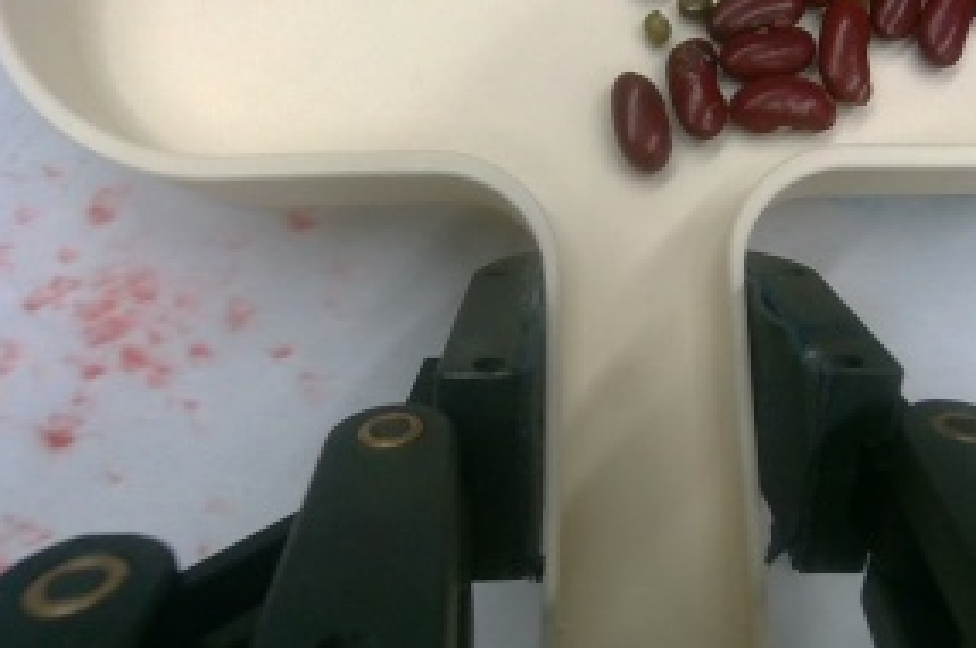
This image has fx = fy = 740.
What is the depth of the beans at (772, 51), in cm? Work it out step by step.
Actual size: about 1.3 cm
Edges: (720, 60), (815, 45)
Apparent size = sqrt((815 - 720)^2 + (60 - 45)^2) = 96 px
Depth = focal length * actual size / apparent size = 740 * 1.3 / 96 = 10.0 cm
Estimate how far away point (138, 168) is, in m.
0.09
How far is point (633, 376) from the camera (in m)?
0.10
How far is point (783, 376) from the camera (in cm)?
7.0
